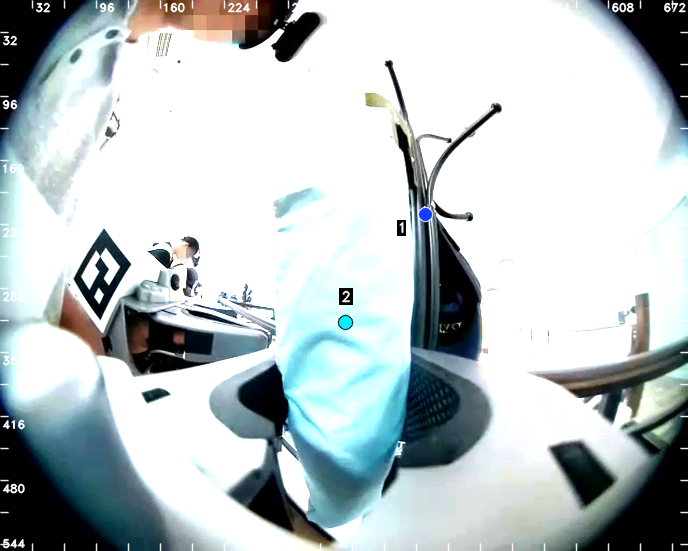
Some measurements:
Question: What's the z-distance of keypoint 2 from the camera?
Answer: 0.07 metres

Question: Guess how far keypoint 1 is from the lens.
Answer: 0.24 metres

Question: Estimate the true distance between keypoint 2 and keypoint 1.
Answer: 0.24 metres

